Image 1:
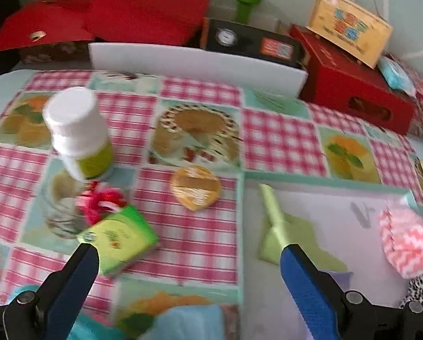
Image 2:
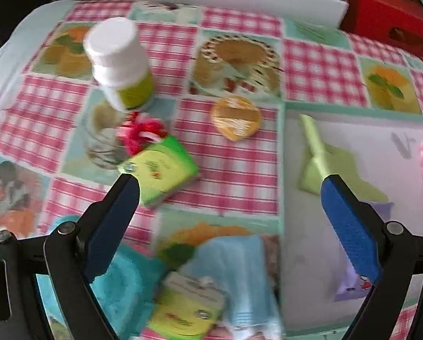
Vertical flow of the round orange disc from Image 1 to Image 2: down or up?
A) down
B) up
B) up
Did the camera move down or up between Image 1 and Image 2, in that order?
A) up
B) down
B) down
